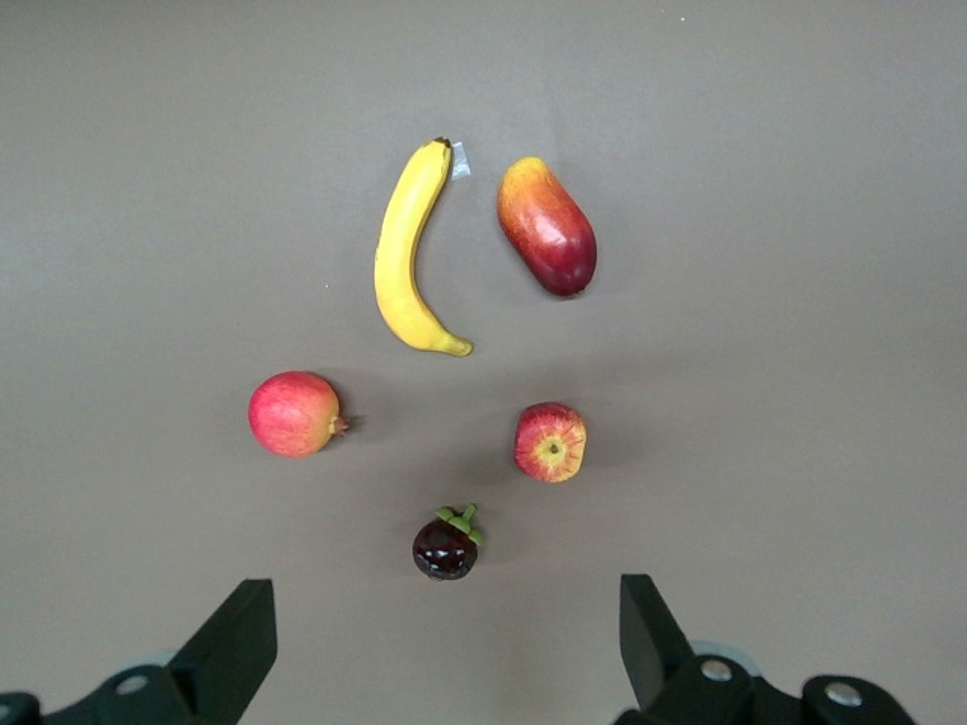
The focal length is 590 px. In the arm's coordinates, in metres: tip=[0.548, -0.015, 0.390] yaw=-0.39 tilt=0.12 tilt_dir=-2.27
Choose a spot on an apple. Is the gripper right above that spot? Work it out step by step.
Apple: at (552, 431)
Spot straight below the gripper: (492, 351)
Offset right in the picture ≈ 0.053 m
Offset up in the picture ≈ -0.059 m
Picture right, in the arm's axes = (cos(yaw), sin(yaw)) = (cos(-0.39), sin(-0.39)) = (0.925, -0.380)
Picture up, in the arm's axes = (-sin(yaw), cos(yaw)) = (0.380, 0.925)
Move = offset right · picture right + offset up · picture up = 0.053 · (0.925, -0.380) + (-0.059) · (0.380, 0.925) = (0.027, -0.075) m
Goal = tip + move = (0.548, -0.015) + (0.027, -0.075) = (0.575, -0.090) m
Length of the move = √(0.027² + (-0.075)²) = 0.080 m
Lined up (within 0.02 m)? 0.080 ≥ 0.02, so no
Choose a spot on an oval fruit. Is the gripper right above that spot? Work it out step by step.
Oval fruit: at (546, 225)
Spot straight below the gripper: (492, 351)
Offset right in the picture ≈ 0.047 m
Offset up in the picture ≈ 0.112 m
Picture right, in the arm's axes = (cos(yaw), sin(yaw)) = (cos(-0.39), sin(-0.39)) = (0.925, -0.380)
Picture up, in the arm's axes = (-sin(yaw), cos(yaw)) = (0.380, 0.925)
Move = offset right · picture right + offset up · picture up = 0.047 · (0.925, -0.380) + 0.112 · (0.380, 0.925) = (0.086, 0.086) m
Goal = tip + move = (0.548, -0.015) + (0.086, 0.086) = (0.634, 0.071) m
Length of the move = √(0.086² + 0.086²) = 0.122 m
Lined up (within 0.02 m)? 0.122 ≥ 0.02, so no
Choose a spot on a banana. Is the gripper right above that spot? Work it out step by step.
Banana: at (404, 310)
Spot straight below the gripper: (492, 351)
Offset right in the picture ≈ -0.075 m
Offset up in the picture ≈ 0.044 m
Picture right, in the arm's axes = (cos(yaw), sin(yaw)) = (cos(-0.39), sin(-0.39)) = (0.925, -0.380)
Picture up, in the arm's axes = (-sin(yaw), cos(yaw)) = (0.380, 0.925)
Move = offset right · picture right + offset up · picture up = -0.075 · (0.925, -0.380) + 0.044 · (0.380, 0.925) = (-0.053, 0.069) m
Goal = tip + move = (0.548, -0.015) + (-0.053, 0.069) = (0.495, 0.054) m
Length of the move = √((-0.053)² + 0.069²) = 0.087 m
Lined up (within 0.02 m)? 0.087 ≥ 0.02, so no
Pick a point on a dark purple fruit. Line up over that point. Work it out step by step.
Dark purple fruit: at (444, 544)
Spot straight below the gripper: (492, 351)
Offset right in the picture ≈ -0.044 m
Offset up in the picture ≈ -0.172 m
Picture right, in the arm's axes = (cos(yaw), sin(yaw)) = (cos(-0.39), sin(-0.39)) = (0.925, -0.380)
Picture up, in the arm's axes = (-sin(yaw), cos(yaw)) = (0.380, 0.925)
Move = offset right · picture right + offset up · picture up = -0.044 · (0.925, -0.380) + (-0.172) · (0.380, 0.925) = (-0.106, -0.142) m
Goal = tip + move = (0.548, -0.015) + (-0.106, -0.142) = (0.442, -0.157) m
Length of the move = √((-0.106)² + (-0.142)²) = 0.177 m
Already lined up (within 0.02 m)? 0.177 ≥ 0.02, so no
